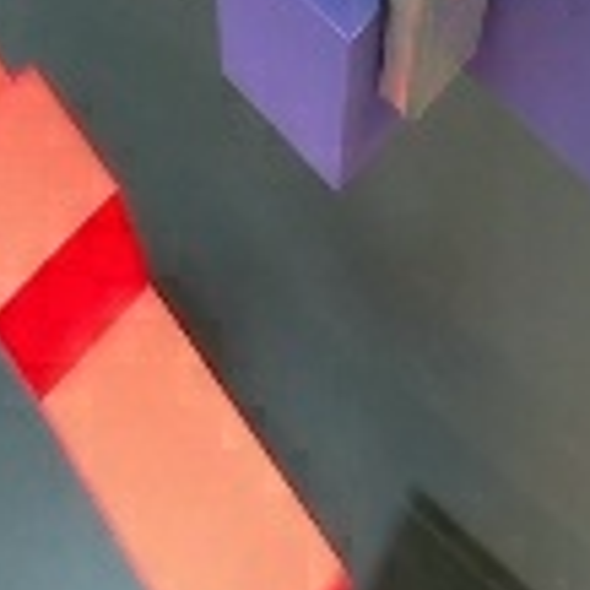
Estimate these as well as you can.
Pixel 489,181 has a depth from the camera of 27.2cm.
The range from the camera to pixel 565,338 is 25.5cm.
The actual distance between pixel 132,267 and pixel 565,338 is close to 13.8cm.
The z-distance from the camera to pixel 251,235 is 26.9cm.
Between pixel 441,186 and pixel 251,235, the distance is 6.2cm.
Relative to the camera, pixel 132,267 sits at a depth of 18.1cm.
